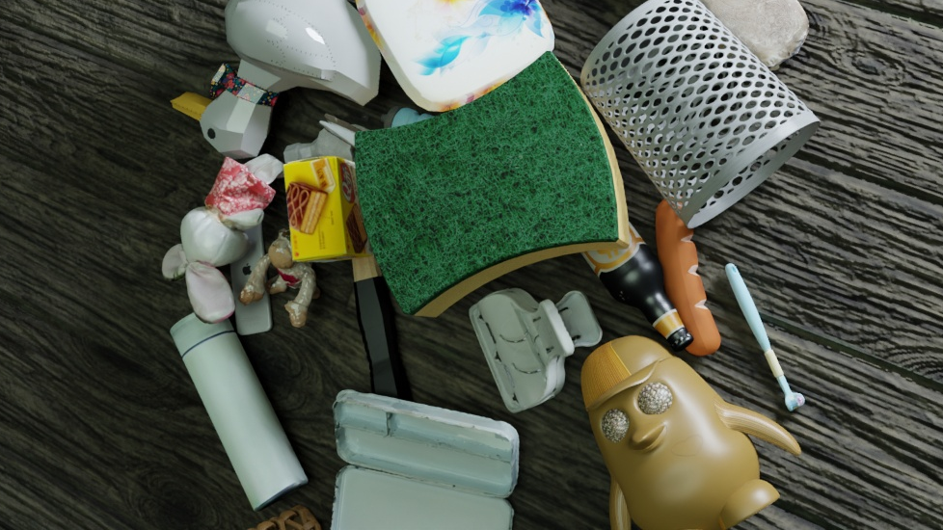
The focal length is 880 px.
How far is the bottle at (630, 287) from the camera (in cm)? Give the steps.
Edges: (614, 249), (683, 349)
True size across the line of sight ≈ 12.3 cm
Apparent size = √((683 − 614)² + (349 − 249)²) = 121 px
Distance = focal length × true size ÷ apparent size = 880 × 12.3 ÷ 121 = 89.5 cm
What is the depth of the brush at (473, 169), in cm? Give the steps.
Edges: (367, 240), (606, 136)
True size across the line of sight ≈ 26.0 cm
Apparent size = √((606 − 367)² + (240 − 136)²) = 261 px
Distance = focal length × true size ÷ apparent size = 880 × 26.0 ÷ 261 = 87.7 cm
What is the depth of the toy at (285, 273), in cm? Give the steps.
Edges: (283, 230), (248, 304)
True size across the line of sight ≈ 9.2 cm
Apparent size = √((283 − 248)² + (304 − 230)²) = 82 px
Distance = focal length × true size ÷ apparent size = 880 × 9.2 ÷ 82 = 98.7 cm
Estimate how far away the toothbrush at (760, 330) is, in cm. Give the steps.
Edges: (726, 264), (798, 408)
True size across the line of sight ≈ 16.1 cm
Apparent size = √((798 − 726)² + (408 − 264)²) = 161 px
Distance = focal length × true size ÷ apparent size = 880 × 16.1 ÷ 161 = 88.0 cm
